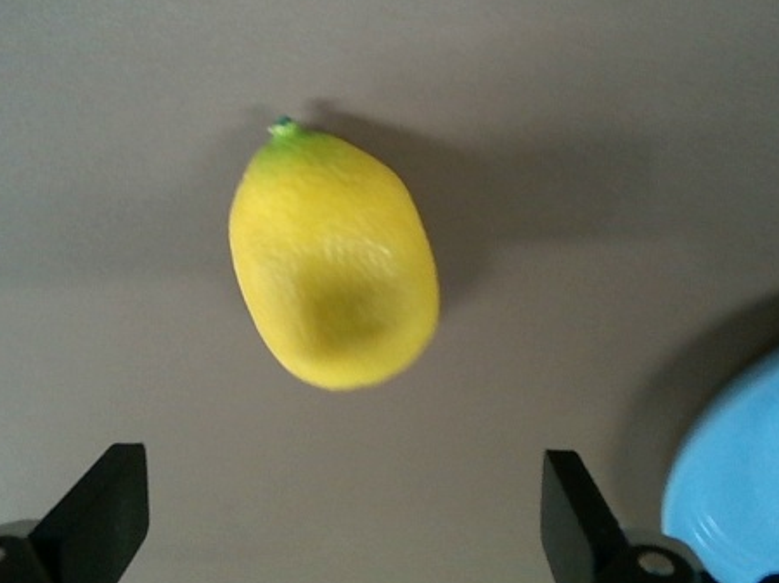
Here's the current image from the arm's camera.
distance camera to the lemon	0.190 m
the lemon physical width	0.059 m
true length of the lemon	0.090 m
